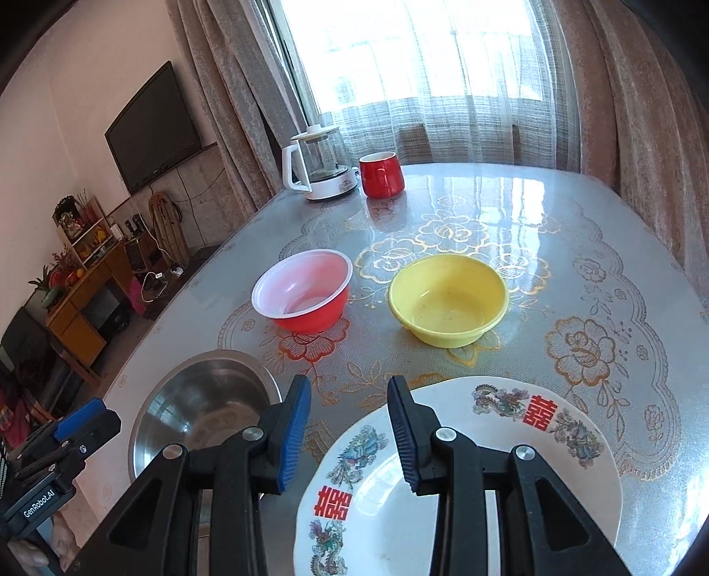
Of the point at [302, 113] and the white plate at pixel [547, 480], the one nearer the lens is the white plate at pixel [547, 480].
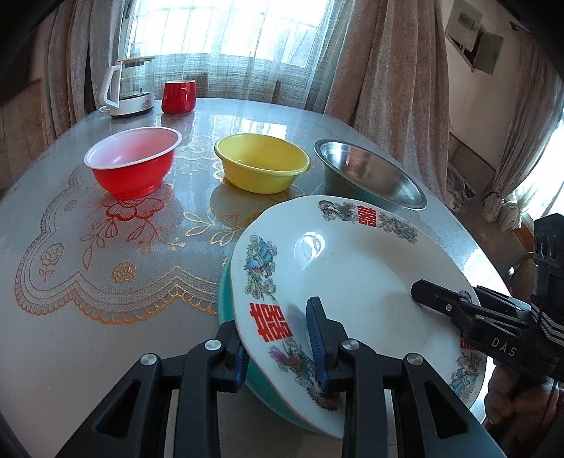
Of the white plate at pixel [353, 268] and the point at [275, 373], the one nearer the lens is the point at [275, 373].
